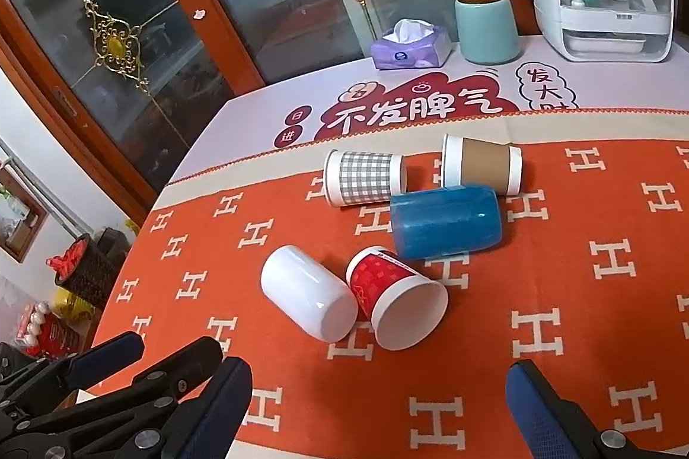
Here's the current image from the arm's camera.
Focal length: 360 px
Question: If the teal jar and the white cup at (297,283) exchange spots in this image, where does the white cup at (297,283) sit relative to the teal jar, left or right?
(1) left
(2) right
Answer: 2

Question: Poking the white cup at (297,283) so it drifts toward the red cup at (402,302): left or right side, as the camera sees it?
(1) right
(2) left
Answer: 2

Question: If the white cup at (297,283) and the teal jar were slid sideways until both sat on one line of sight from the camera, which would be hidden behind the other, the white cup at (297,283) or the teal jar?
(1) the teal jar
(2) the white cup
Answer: 1

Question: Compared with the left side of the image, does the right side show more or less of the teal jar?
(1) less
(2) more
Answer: 2

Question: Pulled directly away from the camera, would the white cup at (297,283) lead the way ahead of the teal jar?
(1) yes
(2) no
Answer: 2

